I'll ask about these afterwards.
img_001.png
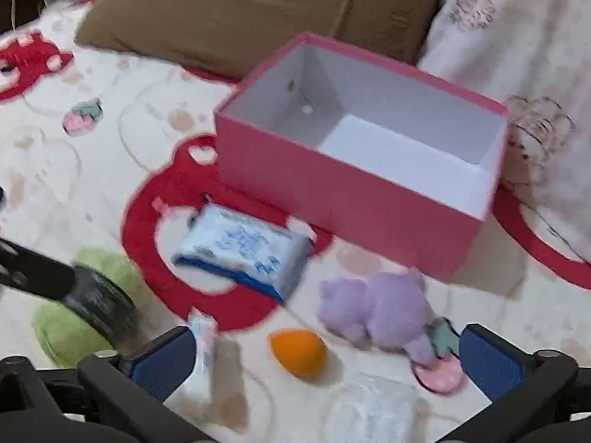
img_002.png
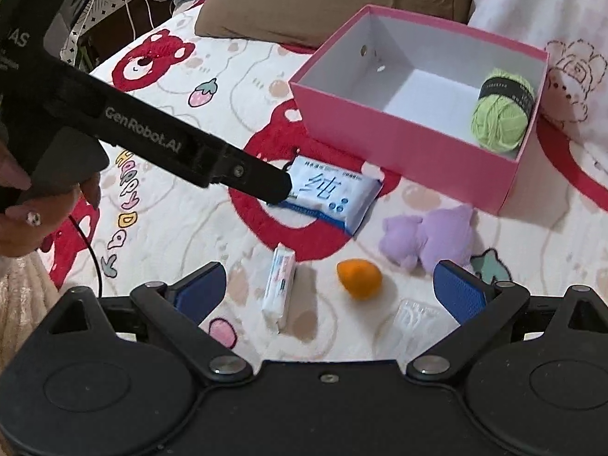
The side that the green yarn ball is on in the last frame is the right.
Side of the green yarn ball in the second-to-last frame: left.
